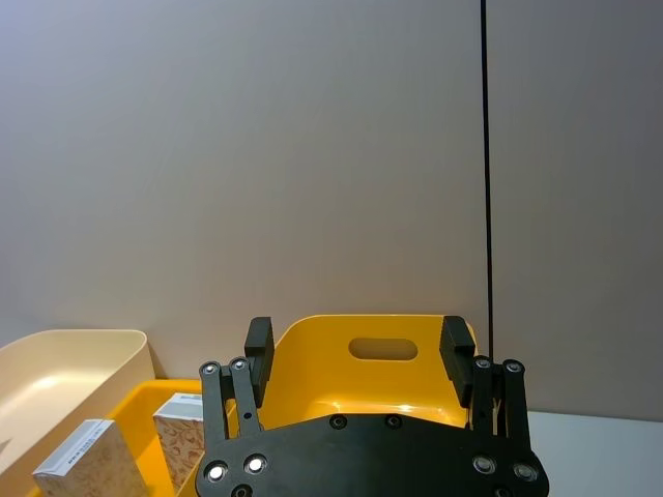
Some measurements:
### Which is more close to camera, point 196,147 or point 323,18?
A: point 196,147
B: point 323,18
B: point 323,18

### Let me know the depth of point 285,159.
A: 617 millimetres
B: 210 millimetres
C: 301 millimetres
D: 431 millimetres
D: 431 millimetres

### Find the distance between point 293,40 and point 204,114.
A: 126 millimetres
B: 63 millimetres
A: 126 millimetres

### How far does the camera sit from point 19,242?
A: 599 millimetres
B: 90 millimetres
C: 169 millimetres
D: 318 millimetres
A: 599 millimetres

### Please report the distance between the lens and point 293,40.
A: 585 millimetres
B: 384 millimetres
B: 384 millimetres

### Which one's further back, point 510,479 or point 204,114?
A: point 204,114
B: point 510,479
A: point 204,114

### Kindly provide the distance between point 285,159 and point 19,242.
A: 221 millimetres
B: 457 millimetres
B: 457 millimetres

